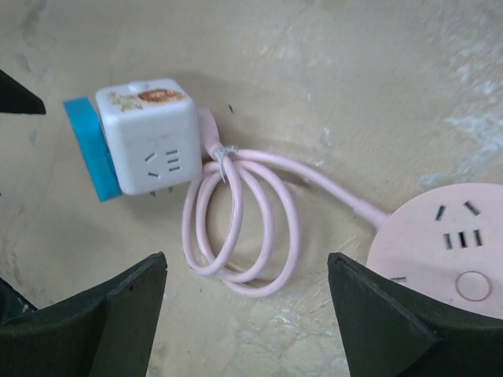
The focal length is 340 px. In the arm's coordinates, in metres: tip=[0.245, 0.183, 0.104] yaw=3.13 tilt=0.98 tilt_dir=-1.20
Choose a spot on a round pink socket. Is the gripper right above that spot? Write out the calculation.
Round pink socket: pixel (475, 243)
Spot straight below the gripper: (315, 239)
Offset right in the picture ≈ 0.088 m
Offset up in the picture ≈ 0.002 m
Picture right, in the arm's axes = (cos(yaw), sin(yaw)) = (cos(3.13), sin(3.13)) = (-1.000, 0.012)
Picture up, in the arm's axes = (-sin(yaw), cos(yaw)) = (-0.012, -1.000)
Move = offset right · picture right + offset up · picture up = 0.088 · (-1.000, 0.012) + 0.002 · (-0.012, -1.000) = (-0.088, -0.001) m
Target = tip + move = (0.245, 0.183) + (-0.088, -0.001) = (0.157, 0.182) m
Length of the move = √((-0.088)² + (-0.001)²) = 0.088 m
Lined up (within 0.02 m)? 0.088 ≥ 0.02, so no
